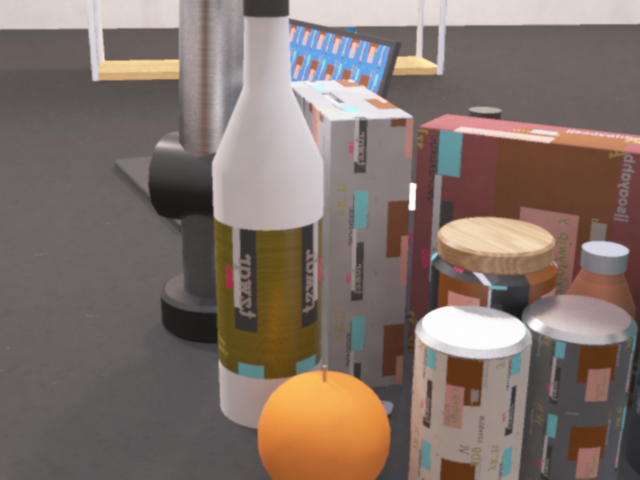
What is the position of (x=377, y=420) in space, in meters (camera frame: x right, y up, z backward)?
(0.035, -0.108, -0.525)

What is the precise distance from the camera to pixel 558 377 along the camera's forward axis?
502 mm

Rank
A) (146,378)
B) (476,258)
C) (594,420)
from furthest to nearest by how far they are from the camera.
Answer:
(146,378) → (476,258) → (594,420)

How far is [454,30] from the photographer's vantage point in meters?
3.218

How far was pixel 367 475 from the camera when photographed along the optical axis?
1.706 ft

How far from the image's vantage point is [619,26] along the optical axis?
11.184ft

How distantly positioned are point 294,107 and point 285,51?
37 millimetres

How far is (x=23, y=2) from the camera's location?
3119mm

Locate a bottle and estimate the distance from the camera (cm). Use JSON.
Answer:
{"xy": [267, 227], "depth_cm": 57.4}

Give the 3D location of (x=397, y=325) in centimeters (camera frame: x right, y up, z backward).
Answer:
(5.9, -6.5, -66.8)

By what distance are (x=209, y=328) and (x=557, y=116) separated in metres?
1.158

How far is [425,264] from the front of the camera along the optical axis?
2.317ft

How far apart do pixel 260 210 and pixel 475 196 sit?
18.6cm

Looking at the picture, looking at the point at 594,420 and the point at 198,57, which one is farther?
the point at 198,57

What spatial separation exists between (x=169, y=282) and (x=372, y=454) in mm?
333

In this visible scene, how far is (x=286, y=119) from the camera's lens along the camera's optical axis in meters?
0.569

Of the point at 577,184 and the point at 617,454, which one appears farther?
the point at 577,184

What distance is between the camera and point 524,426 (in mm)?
530
